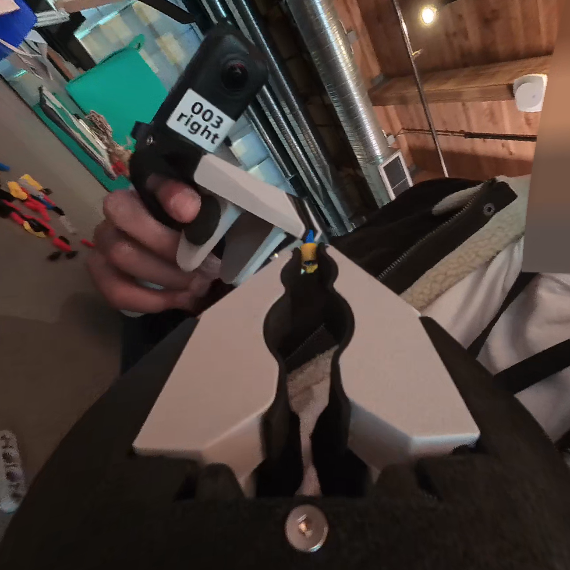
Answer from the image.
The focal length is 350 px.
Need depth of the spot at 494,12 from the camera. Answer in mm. ~2575 mm.
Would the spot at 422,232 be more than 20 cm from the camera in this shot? Yes.
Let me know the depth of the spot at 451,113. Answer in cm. ~359.8 cm.
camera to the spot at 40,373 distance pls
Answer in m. ~0.202 m.
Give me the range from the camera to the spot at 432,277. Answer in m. ~0.297 m.
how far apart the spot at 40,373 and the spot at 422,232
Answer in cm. ~33.4 cm.
